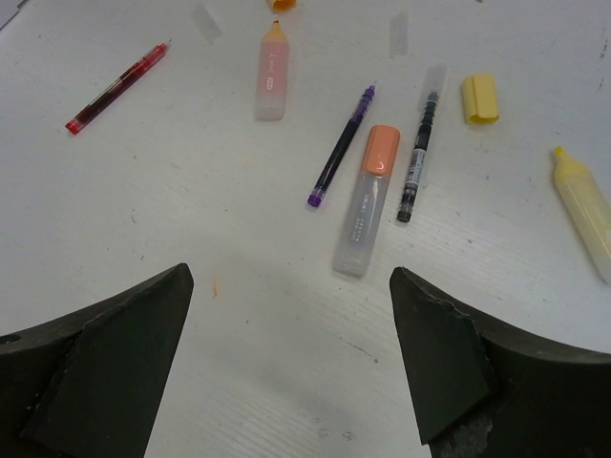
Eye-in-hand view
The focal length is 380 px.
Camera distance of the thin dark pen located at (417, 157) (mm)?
278 mm
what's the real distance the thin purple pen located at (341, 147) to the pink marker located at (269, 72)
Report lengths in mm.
93 mm
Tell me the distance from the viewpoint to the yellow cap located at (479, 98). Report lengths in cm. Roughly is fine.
28 cm
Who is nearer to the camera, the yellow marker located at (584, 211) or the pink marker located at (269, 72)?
the yellow marker
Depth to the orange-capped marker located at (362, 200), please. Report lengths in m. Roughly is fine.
0.27 m
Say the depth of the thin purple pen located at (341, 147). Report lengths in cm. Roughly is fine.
29 cm
